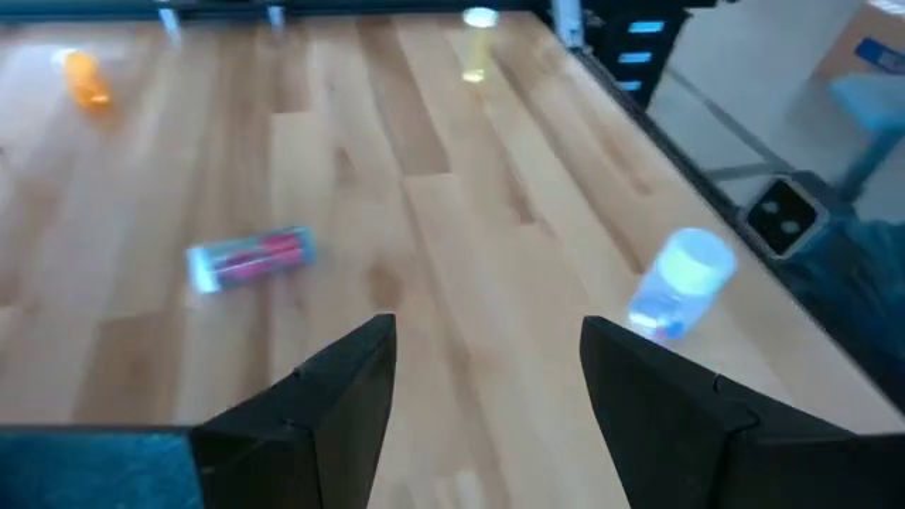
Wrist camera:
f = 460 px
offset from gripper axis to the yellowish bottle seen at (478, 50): right 1.0 cm / up 9.3 cm
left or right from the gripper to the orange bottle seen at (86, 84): left
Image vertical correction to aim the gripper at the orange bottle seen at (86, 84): up
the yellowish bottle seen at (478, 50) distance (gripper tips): 38.9 cm
